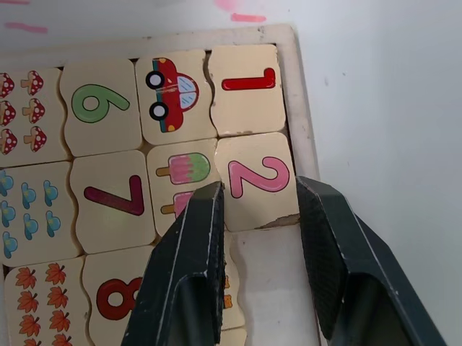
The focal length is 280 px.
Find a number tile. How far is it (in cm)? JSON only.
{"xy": [254, 163], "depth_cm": 10.5}
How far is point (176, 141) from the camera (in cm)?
10.7
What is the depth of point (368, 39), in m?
0.12
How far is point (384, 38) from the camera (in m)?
0.12
